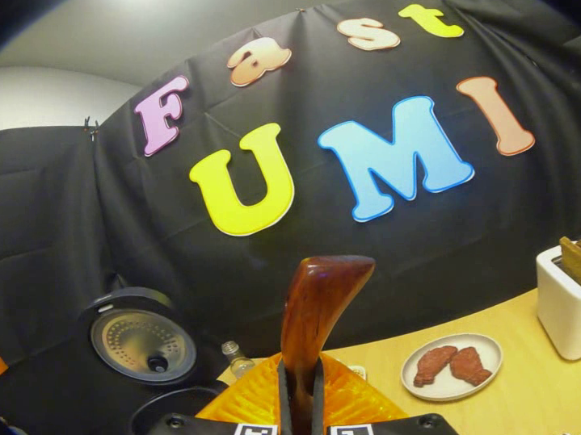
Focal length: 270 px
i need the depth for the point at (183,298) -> ~84.9 cm
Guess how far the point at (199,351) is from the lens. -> ~39.2 cm
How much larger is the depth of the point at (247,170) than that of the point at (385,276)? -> ~12.0 cm
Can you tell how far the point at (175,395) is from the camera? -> ~34.6 cm
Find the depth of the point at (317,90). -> ~73.3 cm
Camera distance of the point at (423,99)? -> ~63.2 cm
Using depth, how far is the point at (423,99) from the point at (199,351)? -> ~92.0 cm
